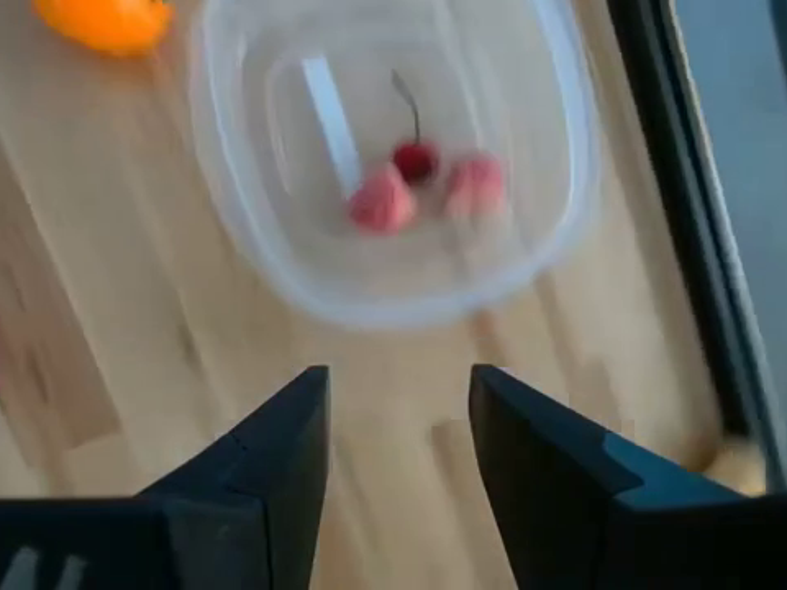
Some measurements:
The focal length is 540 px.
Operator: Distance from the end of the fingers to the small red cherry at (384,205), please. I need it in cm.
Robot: 15.9 centimetres.
